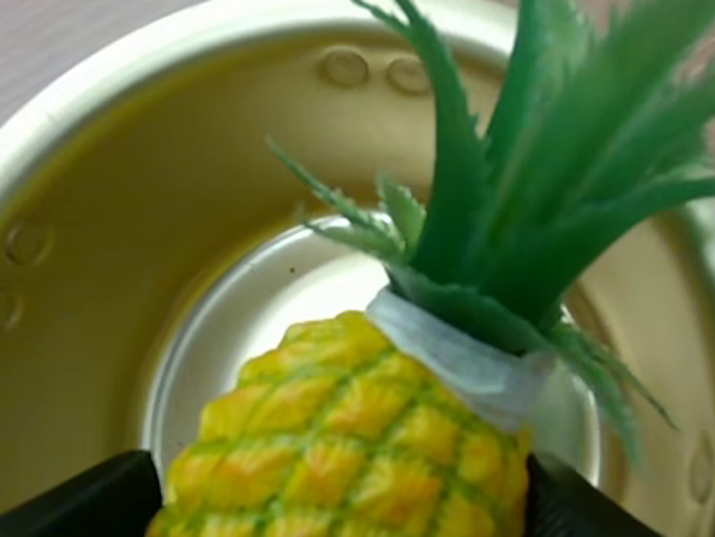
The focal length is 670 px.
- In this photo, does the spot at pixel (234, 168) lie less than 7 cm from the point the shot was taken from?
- no
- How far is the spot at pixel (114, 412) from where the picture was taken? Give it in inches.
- 6.9 in
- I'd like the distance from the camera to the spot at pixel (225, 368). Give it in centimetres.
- 18.1 cm
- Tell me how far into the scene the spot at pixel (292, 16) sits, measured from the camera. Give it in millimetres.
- 139 mm
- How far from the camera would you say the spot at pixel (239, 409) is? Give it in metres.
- 0.094 m
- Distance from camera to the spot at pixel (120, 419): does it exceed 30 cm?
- no
